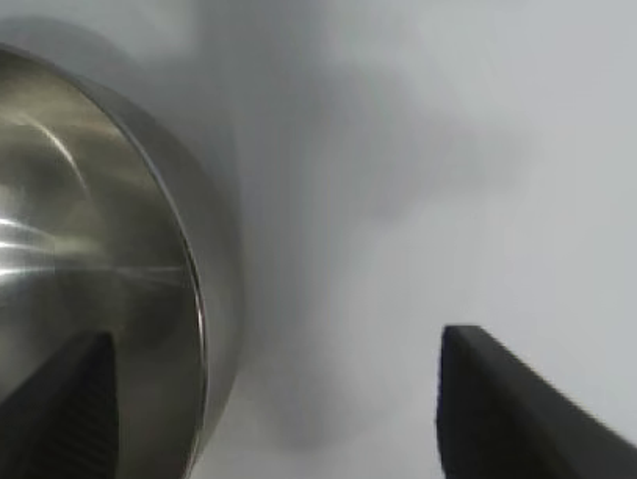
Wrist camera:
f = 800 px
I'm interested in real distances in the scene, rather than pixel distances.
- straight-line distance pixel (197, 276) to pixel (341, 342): 99 mm.
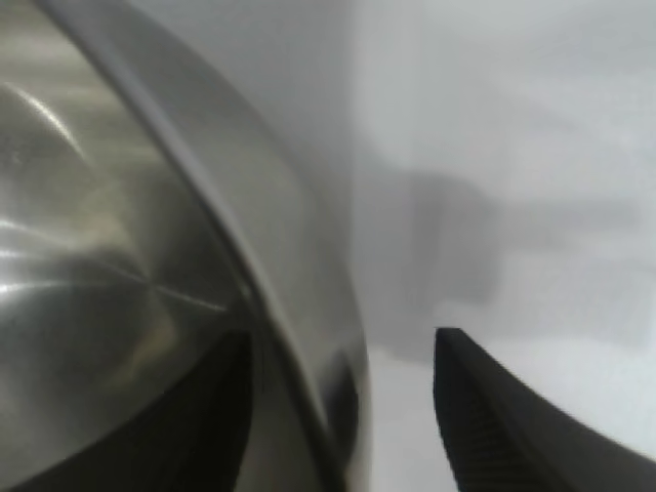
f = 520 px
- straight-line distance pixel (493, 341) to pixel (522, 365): 10 mm.
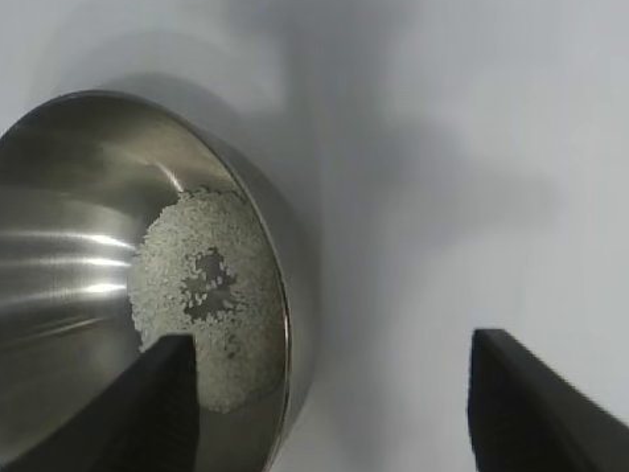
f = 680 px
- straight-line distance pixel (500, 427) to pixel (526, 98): 233 mm.
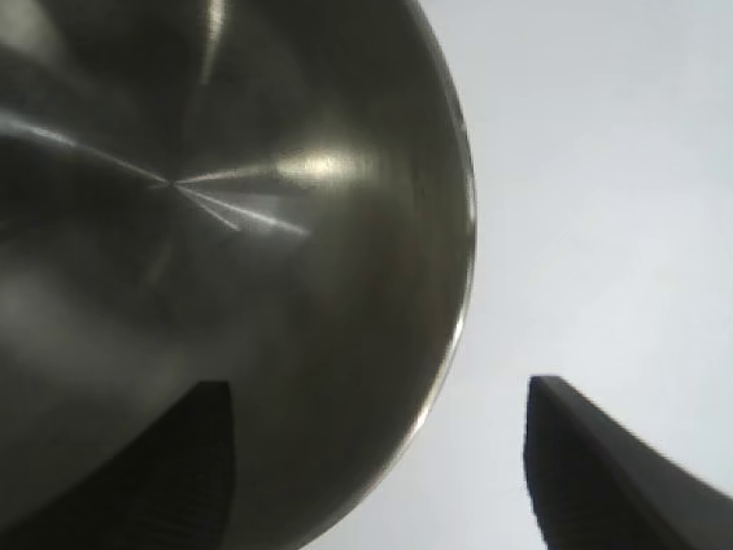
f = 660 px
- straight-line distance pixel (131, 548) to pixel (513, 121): 225 mm.
